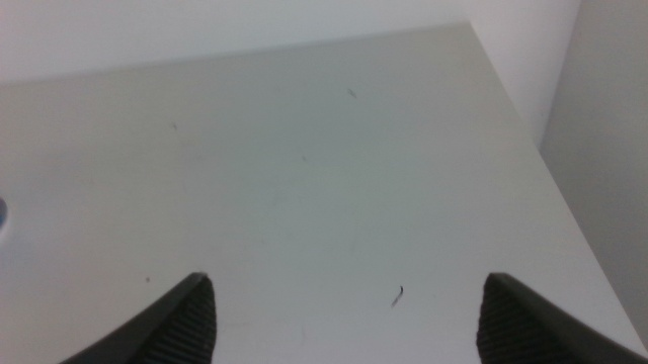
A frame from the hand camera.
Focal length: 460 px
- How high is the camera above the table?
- The camera is at 13 inches.
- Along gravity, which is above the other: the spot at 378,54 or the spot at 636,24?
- It's the spot at 636,24.
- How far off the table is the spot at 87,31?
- Its height is 2 inches.
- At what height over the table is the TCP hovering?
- The drop is 8 inches.
